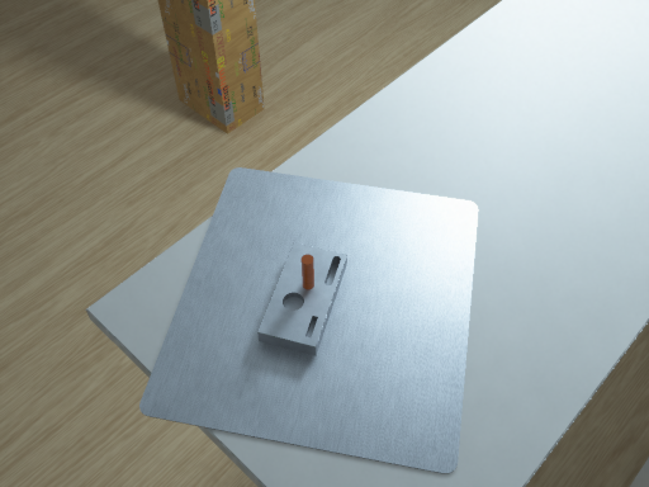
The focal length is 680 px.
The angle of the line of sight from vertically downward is 38 deg.
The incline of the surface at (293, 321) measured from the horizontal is 0 deg.
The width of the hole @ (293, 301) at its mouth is 2.7 centimeters.
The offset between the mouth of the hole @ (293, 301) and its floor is 1.0 centimeters.
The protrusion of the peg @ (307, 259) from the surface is 5.5 centimeters.
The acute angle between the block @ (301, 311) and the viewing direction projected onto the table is 16 deg.
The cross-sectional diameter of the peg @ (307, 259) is 1.5 centimeters.
